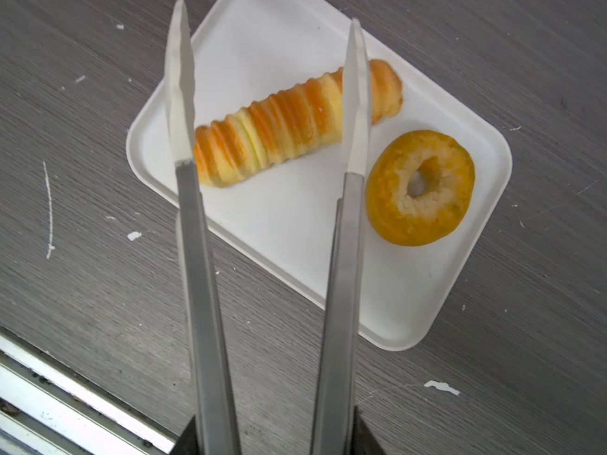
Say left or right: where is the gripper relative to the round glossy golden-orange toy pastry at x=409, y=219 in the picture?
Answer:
Left
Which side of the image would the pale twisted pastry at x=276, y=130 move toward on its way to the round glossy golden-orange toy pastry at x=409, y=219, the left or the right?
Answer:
Right
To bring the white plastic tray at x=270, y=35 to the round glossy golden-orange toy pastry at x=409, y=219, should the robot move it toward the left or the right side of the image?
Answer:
Right
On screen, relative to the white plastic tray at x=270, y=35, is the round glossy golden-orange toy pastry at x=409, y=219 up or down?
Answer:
Down
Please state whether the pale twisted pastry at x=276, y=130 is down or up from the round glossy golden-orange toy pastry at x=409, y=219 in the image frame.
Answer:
Up
